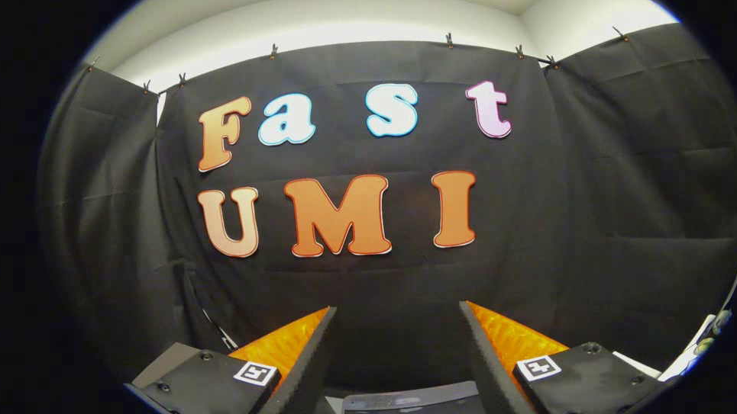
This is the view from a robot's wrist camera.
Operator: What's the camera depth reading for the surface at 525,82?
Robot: 87.6 cm
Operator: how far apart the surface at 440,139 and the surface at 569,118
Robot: 74.0 cm
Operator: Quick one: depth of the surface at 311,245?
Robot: 88.0 cm
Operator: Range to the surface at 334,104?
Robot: 86.6 cm
